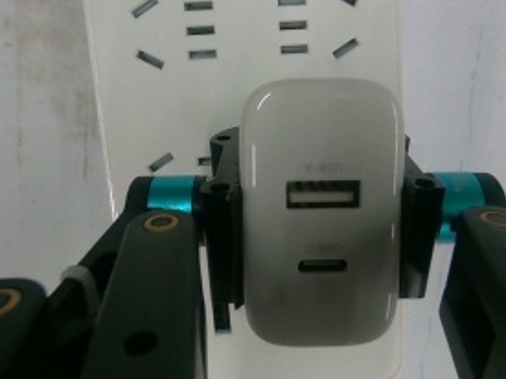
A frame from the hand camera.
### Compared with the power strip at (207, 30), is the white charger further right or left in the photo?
Right.

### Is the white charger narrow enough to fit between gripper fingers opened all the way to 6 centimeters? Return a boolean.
True

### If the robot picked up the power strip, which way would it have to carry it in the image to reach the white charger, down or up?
Down.

